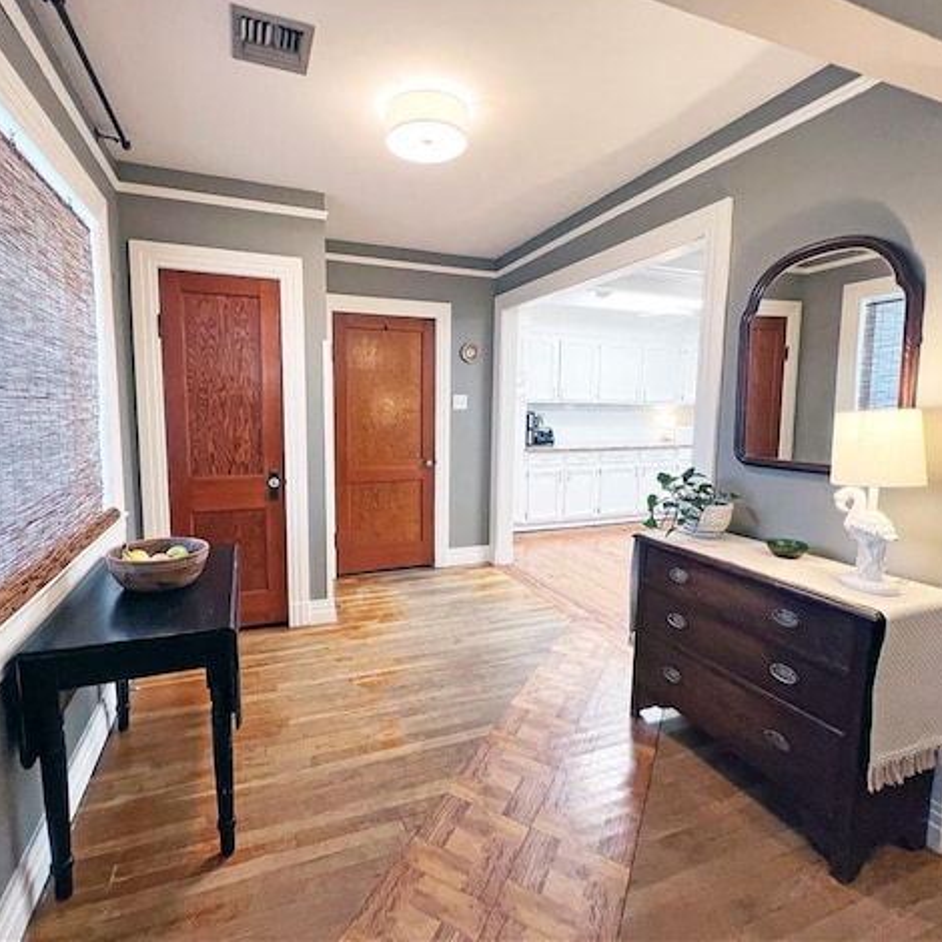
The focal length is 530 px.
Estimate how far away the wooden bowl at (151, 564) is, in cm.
176.3
